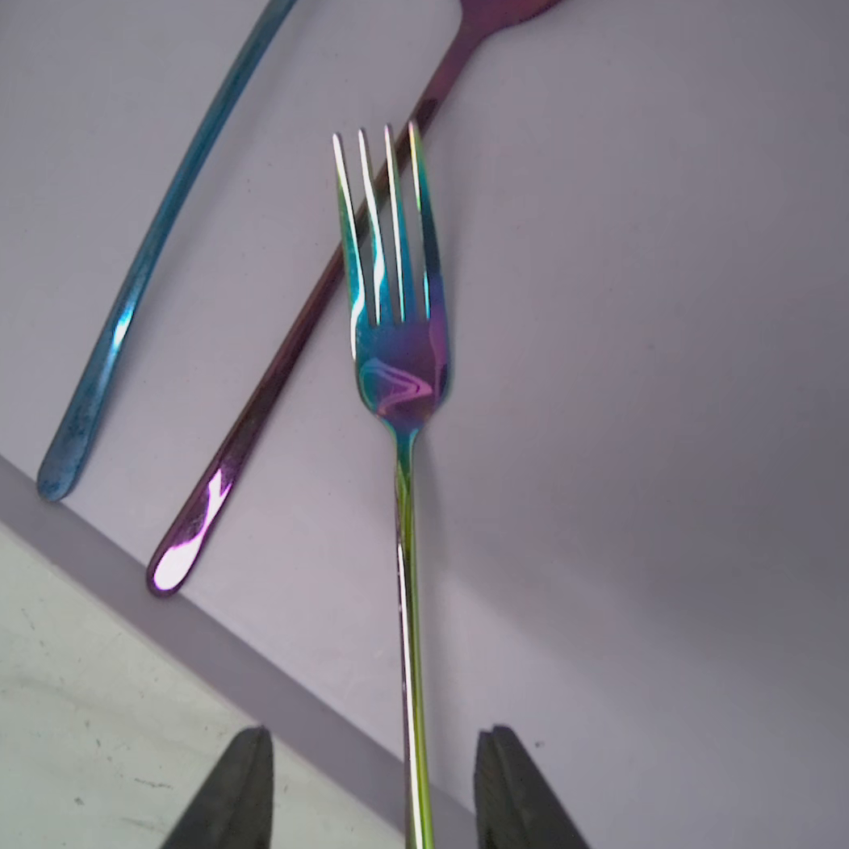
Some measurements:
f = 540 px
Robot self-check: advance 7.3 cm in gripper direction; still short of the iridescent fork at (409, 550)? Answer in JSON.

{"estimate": false}

